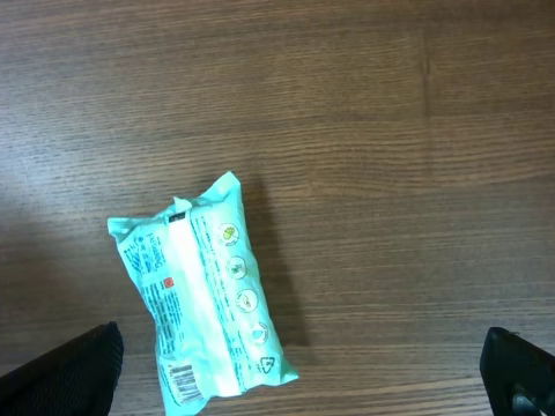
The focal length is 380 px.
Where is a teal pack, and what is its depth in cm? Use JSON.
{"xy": [183, 247], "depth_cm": 20.6}
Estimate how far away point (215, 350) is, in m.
0.205
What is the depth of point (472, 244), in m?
0.231
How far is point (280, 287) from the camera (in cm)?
23.4
